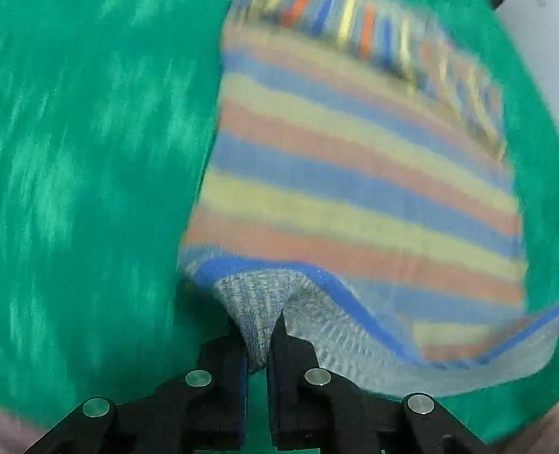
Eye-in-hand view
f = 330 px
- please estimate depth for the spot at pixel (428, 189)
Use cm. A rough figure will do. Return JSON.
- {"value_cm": 26}
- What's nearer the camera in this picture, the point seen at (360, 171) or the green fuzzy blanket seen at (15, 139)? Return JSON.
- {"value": "green fuzzy blanket"}
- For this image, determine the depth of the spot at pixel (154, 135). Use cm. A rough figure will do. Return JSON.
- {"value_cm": 19}
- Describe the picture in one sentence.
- A black gripper pinches the edge of a striped cloth with a blue border, lying on a green surface.
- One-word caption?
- Cloth
